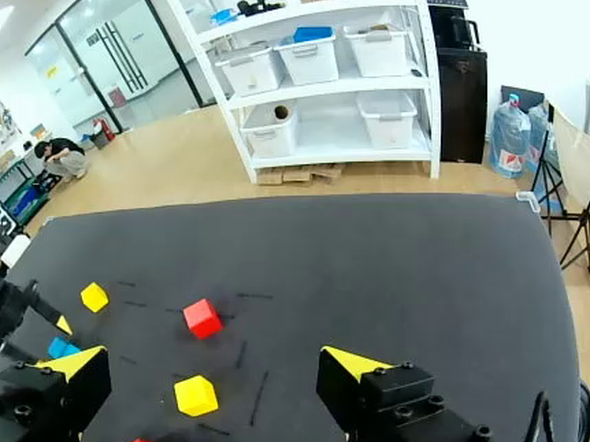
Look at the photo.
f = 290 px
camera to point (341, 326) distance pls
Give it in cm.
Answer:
~28.5 cm
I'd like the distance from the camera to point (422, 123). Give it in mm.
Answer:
~1621 mm
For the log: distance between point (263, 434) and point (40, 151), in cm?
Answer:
~430.8 cm
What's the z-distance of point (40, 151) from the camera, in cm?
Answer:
~269.2 cm
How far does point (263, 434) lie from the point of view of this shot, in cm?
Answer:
~21.2 cm
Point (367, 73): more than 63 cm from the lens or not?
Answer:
yes
